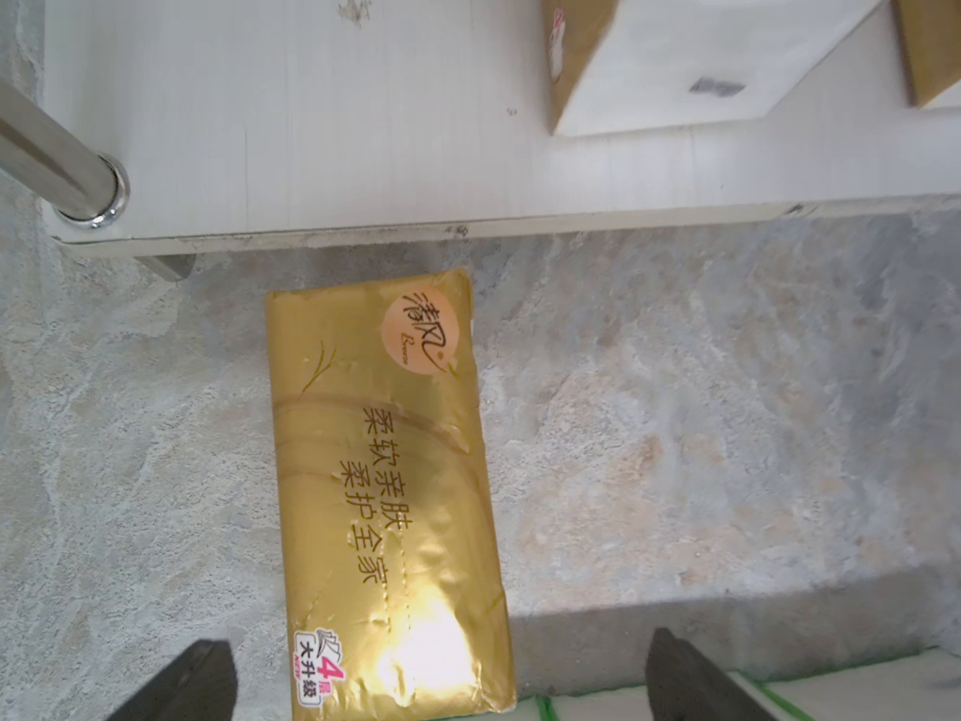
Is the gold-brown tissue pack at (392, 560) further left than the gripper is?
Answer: Yes
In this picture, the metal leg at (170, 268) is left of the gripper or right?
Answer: left
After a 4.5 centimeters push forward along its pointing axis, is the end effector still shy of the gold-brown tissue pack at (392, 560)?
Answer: Yes
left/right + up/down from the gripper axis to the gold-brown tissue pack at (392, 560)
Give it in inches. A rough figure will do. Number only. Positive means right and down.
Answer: [-1, 2]
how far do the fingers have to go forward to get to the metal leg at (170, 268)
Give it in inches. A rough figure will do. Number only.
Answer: 7
